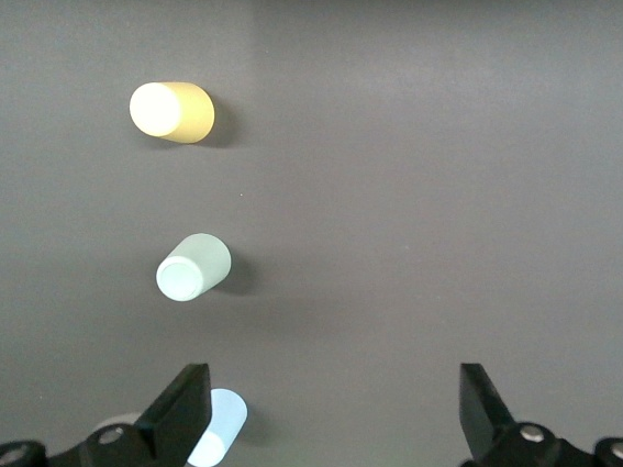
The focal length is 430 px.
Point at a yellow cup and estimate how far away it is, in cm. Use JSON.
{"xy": [169, 111], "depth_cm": 45.8}
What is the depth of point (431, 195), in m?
0.57
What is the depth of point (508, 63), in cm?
53.2
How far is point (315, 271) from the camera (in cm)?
58.9
